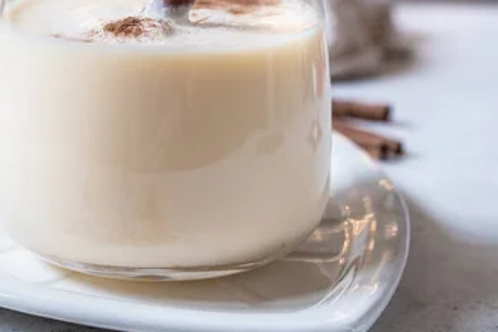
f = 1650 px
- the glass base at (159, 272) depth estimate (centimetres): 40.6
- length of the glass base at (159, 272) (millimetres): 60
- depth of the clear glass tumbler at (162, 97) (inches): 15.6
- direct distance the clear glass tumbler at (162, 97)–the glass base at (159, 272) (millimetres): 44
